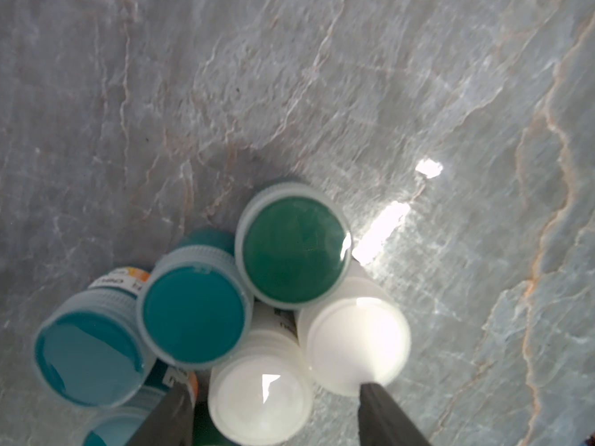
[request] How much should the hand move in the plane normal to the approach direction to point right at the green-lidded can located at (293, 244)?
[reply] The gripper should go 0.7 cm right and 4.7 cm up.
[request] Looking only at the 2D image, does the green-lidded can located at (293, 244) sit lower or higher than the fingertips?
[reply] The green-lidded can located at (293, 244) is higher in the 2D image.
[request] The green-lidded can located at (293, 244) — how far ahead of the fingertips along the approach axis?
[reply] 1.0 cm along the approach axis.
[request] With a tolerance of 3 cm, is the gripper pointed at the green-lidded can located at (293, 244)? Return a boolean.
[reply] false
